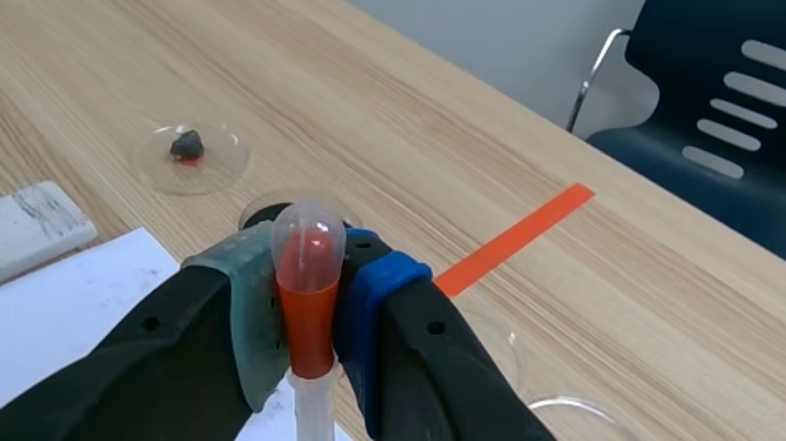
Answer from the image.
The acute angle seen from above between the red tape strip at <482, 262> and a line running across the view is 46 degrees.
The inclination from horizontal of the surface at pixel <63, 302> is 1 degree.
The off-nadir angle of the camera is 49 degrees.
